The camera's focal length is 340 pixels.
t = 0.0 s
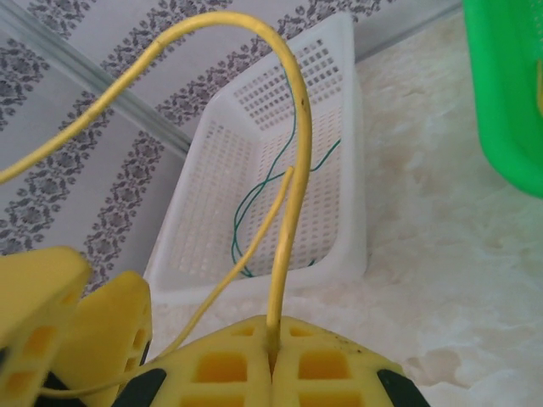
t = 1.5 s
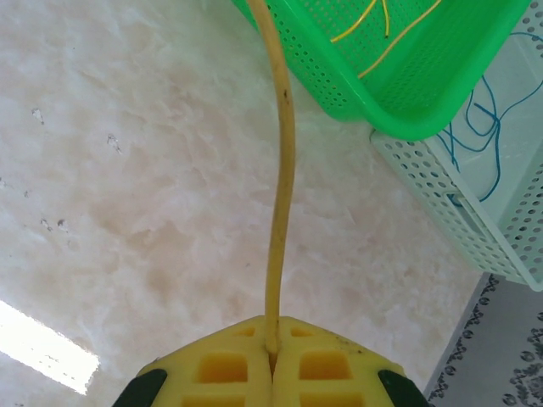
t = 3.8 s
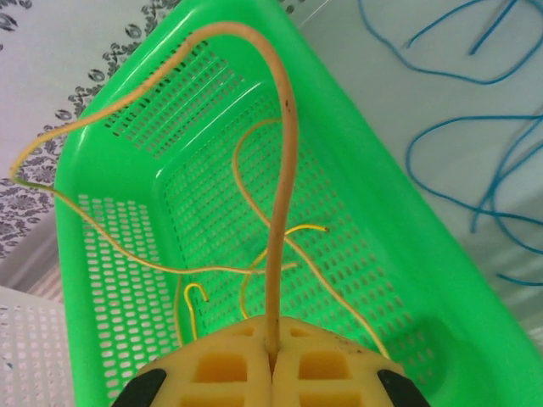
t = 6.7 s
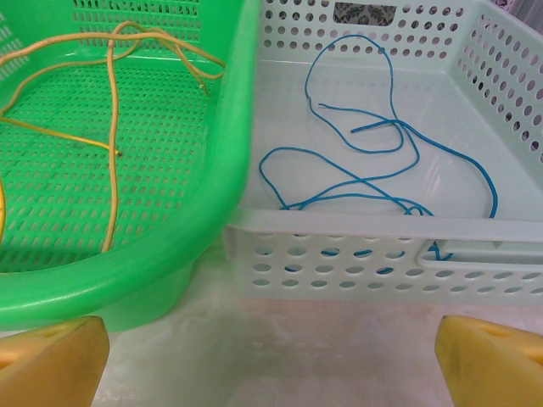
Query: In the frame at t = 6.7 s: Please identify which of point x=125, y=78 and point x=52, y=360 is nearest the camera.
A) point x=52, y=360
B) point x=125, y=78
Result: A)
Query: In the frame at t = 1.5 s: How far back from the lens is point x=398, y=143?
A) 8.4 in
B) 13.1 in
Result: B)
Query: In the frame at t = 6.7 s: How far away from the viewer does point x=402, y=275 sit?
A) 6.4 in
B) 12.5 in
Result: A)
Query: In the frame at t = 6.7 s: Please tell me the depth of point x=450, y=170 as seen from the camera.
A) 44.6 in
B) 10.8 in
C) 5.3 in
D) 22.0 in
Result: B)
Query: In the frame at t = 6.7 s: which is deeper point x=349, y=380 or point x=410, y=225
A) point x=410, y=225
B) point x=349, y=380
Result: B)
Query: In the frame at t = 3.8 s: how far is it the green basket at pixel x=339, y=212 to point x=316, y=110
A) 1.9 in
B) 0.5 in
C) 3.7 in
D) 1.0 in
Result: C)
